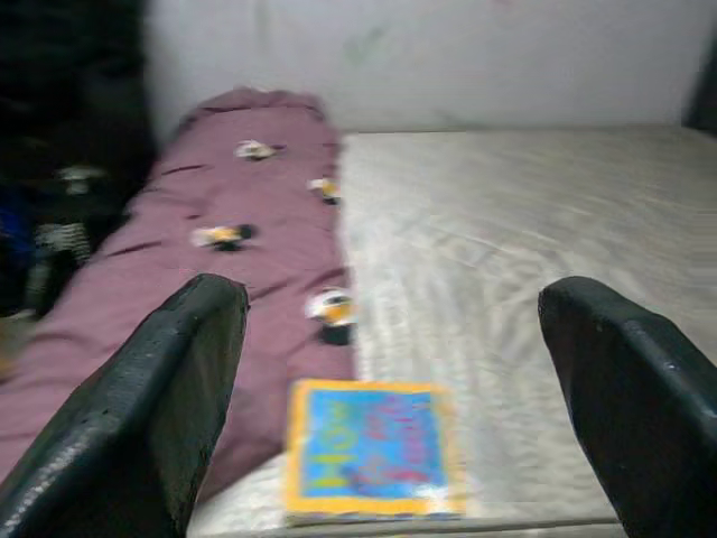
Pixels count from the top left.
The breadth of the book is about 18 cm.
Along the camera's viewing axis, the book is 50 cm out.
